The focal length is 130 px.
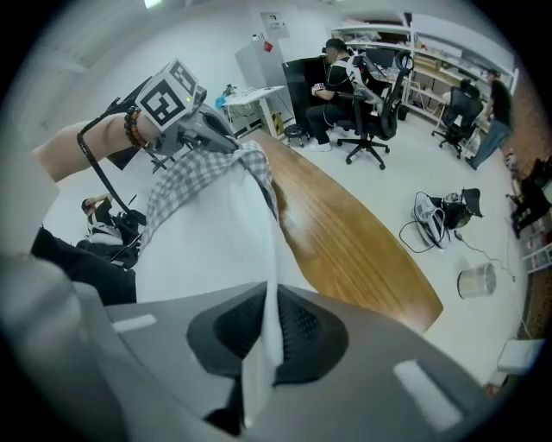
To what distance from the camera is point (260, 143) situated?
56.0 cm

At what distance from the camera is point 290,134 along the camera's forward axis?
1463 millimetres

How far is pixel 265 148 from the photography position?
52.8 cm

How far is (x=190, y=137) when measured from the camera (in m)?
0.173

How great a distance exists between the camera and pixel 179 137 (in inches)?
6.72

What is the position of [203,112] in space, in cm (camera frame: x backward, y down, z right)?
(-18.2, -19.6, -13.4)

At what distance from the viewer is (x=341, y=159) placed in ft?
4.265

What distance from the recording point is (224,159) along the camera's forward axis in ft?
0.792

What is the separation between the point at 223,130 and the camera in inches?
9.30

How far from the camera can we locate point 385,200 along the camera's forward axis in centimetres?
94.6
